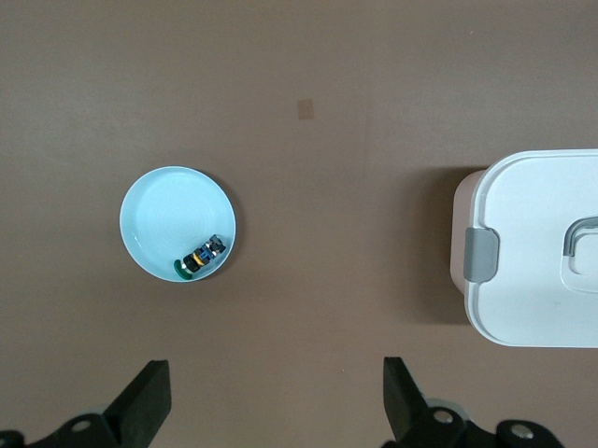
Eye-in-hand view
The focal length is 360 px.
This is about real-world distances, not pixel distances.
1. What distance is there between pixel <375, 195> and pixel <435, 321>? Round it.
around 23cm
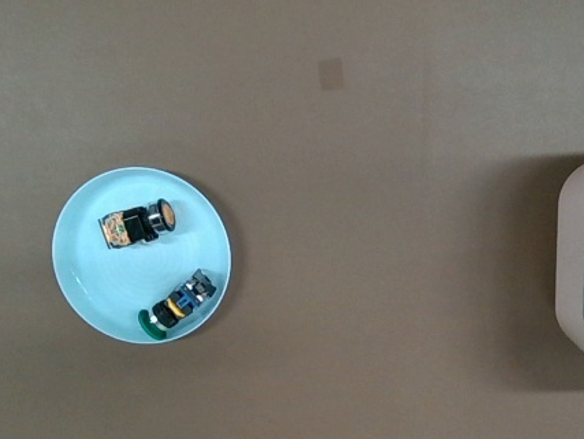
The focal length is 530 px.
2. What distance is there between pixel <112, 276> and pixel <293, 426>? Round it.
around 26cm
